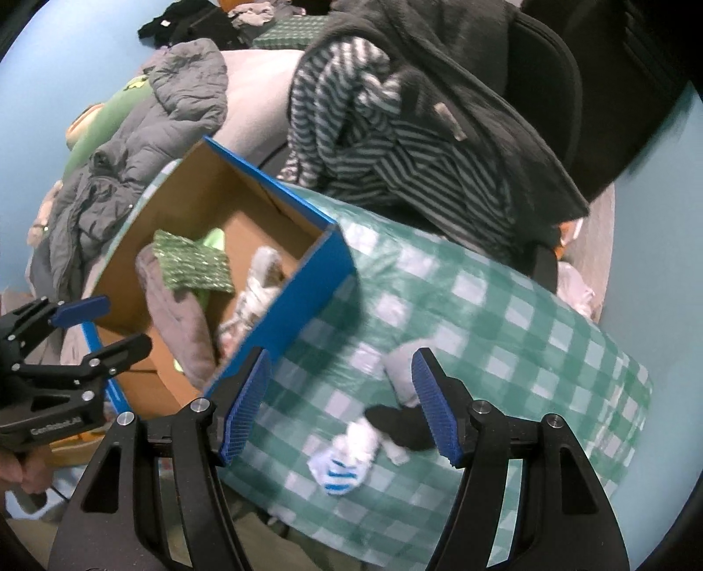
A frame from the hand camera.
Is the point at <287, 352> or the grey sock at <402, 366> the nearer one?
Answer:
The grey sock at <402, 366>
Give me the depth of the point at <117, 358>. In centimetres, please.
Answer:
Roughly 11.7 centimetres
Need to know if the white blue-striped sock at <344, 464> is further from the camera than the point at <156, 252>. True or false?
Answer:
False
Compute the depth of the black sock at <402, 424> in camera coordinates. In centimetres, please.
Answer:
Roughly 21.5 centimetres
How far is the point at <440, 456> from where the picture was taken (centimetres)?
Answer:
Roughly 24.2 centimetres
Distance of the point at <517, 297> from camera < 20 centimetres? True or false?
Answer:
False
